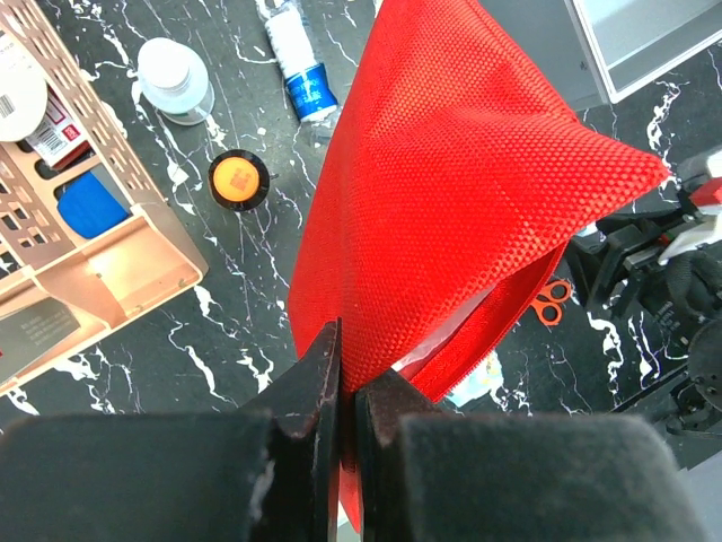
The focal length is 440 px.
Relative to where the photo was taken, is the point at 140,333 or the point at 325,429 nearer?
the point at 325,429

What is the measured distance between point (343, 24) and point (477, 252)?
0.36 metres

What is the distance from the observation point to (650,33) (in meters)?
0.43

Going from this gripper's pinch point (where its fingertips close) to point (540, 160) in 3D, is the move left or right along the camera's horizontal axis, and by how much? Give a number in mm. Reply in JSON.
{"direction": "right", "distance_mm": 40}

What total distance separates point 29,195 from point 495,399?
0.47 m

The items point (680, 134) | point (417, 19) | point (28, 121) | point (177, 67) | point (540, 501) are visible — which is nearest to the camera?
point (540, 501)

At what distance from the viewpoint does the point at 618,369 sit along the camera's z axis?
495mm

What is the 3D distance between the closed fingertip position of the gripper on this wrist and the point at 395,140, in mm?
64

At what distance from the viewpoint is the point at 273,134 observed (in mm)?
382

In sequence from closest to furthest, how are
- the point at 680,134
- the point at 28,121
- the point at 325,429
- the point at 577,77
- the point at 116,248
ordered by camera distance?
the point at 325,429 < the point at 28,121 < the point at 577,77 < the point at 116,248 < the point at 680,134

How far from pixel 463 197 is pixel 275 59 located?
0.33 m

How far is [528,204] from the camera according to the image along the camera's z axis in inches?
3.43

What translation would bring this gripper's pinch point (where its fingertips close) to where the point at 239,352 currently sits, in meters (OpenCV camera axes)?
(-0.103, 0.054, 0.261)

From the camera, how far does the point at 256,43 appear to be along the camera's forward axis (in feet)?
1.20

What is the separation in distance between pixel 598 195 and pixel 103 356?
1.361 feet

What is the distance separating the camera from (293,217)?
398 mm

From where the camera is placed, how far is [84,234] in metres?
0.34

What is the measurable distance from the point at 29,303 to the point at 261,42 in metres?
0.27

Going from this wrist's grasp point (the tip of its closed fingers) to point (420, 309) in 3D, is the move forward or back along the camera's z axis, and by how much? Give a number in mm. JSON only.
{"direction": "back", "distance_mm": 56}

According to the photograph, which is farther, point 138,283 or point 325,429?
point 138,283

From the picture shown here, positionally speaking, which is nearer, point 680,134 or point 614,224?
point 614,224

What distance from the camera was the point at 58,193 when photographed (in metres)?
0.35

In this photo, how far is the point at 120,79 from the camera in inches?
13.84

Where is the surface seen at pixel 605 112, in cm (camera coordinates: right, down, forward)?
(25.2, -16.1, 43.6)

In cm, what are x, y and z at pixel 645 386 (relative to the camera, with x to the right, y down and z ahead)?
(34.0, 13.1, 50.8)

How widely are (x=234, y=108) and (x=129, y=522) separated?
0.39m

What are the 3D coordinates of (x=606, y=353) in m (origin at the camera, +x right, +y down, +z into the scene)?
(0.282, 0.089, 0.488)
